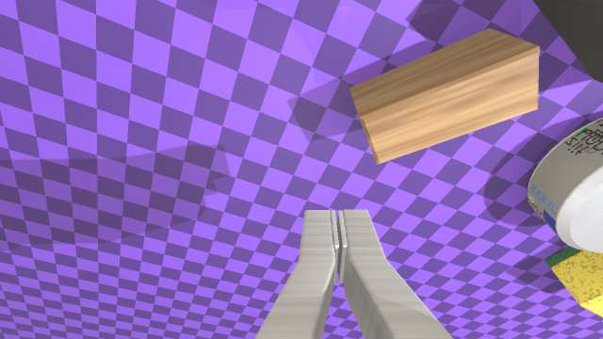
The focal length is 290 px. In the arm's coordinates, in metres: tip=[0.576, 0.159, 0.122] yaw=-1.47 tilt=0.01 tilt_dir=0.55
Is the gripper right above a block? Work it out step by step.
Block: at (448, 93)
Where the gripper would land: (324, 133)
Error right in the image ≈ 0.045 m
Error up in the image ≈ 0.038 m
Image right, in the arm's axes = (cos(yaw), sin(yaw)) = (cos(-1.47), sin(-1.47)) = (0.101, -0.995)
Image up, in the arm's axes = (-sin(yaw), cos(yaw)) = (0.995, 0.101)
Move = error right × image right + error up × image up = 0.045 × (0.101, -0.995) + 0.038 × (0.995, 0.101) = (0.042, -0.041) m
Target = tip + move = (0.576, 0.159) + (0.042, -0.041) = (0.618, 0.118) m
Length of the move = √(0.042² + (-0.041)²) = 0.059 m
Lined up (within 0.02 m)? 0.059 ≥ 0.02, so no
